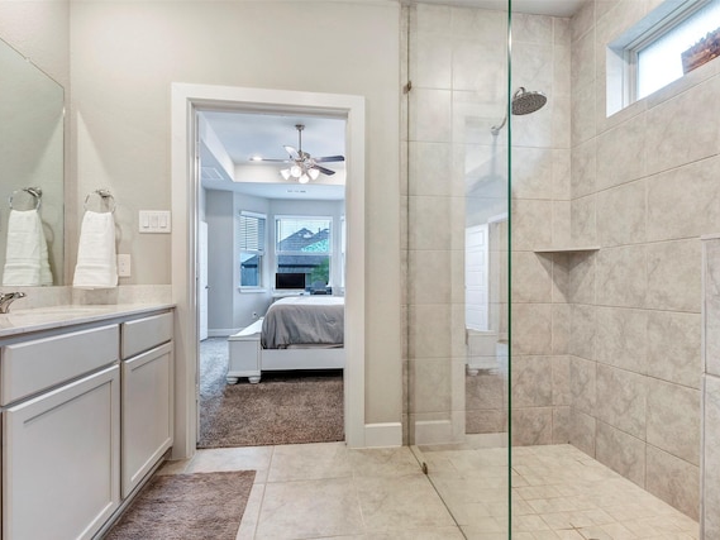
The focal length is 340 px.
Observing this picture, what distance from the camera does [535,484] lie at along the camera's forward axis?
1719mm

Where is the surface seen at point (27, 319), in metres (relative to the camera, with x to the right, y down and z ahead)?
(-1.07, 0.16, 1.08)

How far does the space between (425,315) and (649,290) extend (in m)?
1.08

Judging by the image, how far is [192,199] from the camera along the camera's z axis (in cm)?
196

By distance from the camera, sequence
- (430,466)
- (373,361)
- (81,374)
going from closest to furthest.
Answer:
(81,374) → (430,466) → (373,361)

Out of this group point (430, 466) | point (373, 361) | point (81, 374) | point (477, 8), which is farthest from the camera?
point (373, 361)

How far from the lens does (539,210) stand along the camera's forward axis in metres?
2.15

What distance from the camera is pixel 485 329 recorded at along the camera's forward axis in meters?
1.22

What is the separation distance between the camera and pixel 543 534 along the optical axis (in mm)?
1383

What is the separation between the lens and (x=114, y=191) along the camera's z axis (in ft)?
6.12

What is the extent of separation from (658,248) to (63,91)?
3.13 metres

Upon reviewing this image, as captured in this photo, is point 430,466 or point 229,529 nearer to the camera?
point 229,529

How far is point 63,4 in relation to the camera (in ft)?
5.89

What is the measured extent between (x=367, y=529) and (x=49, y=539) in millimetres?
1036

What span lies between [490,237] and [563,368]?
4.81ft

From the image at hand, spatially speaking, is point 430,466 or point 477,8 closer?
point 477,8

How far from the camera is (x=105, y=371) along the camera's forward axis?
1265mm

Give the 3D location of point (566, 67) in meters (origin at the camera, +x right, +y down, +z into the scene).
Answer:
(1.30, -1.28, 2.15)

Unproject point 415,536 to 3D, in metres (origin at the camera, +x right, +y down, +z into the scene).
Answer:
(0.21, 1.03, 1.31)

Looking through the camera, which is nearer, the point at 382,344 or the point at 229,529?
the point at 229,529

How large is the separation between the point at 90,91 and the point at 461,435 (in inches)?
100

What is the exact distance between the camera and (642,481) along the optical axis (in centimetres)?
168

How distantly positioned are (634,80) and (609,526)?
2248 millimetres
